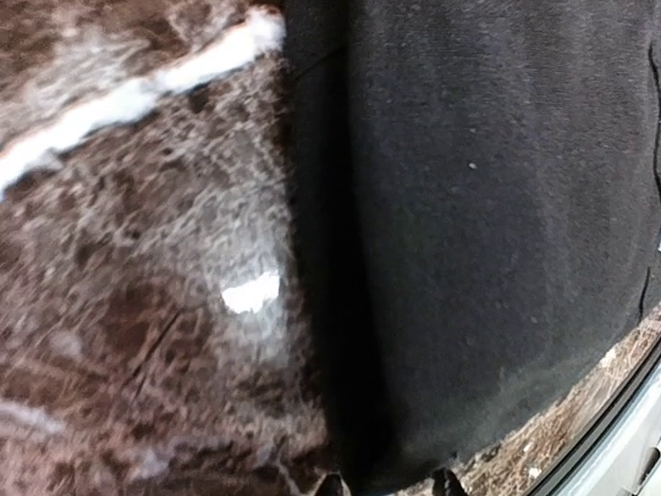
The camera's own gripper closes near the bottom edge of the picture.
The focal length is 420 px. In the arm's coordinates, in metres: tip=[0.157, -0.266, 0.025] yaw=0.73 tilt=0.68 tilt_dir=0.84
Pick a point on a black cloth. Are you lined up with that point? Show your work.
Black cloth: pixel (501, 128)
Where the gripper would land if lowered straight down: (369, 471)
Offset right in the picture ~ 0.034 m
Offset up in the picture ~ 0.081 m
Picture right, in the arm's axes = (cos(yaw), sin(yaw)) = (cos(0.73), sin(0.73)) = (0.745, 0.667)
Picture up, in the arm's axes = (-sin(yaw), cos(yaw)) = (-0.667, 0.745)
Move = offset right * picture right + offset up * picture up = 0.034 * (0.745, 0.667) + 0.081 * (-0.667, 0.745) = (-0.029, 0.083) m
Target = tip + move = (0.157, -0.266) + (-0.029, 0.083) = (0.128, -0.183) m
Distance to move = sqrt((-0.029)**2 + 0.083**2) = 0.088 m
Lined up (within 0.02 m)? 0.088 >= 0.02, so no
